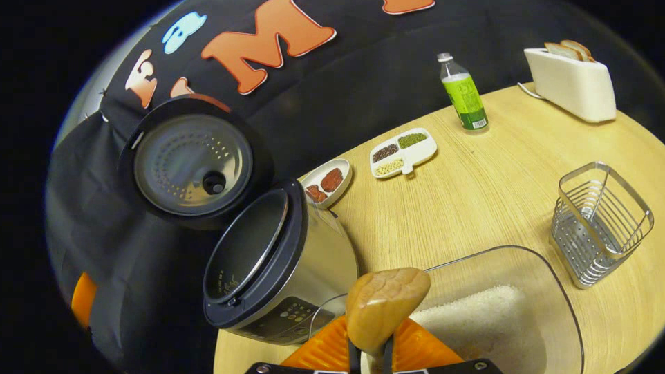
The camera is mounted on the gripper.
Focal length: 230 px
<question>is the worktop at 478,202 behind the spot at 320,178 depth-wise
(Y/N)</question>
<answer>N</answer>
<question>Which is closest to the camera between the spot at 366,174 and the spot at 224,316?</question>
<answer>The spot at 224,316</answer>
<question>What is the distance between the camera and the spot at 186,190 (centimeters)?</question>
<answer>Approximately 31.6cm</answer>
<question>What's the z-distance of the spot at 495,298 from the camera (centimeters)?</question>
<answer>Approximately 15.1cm</answer>
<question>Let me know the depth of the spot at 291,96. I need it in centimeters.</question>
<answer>Approximately 63.6cm</answer>
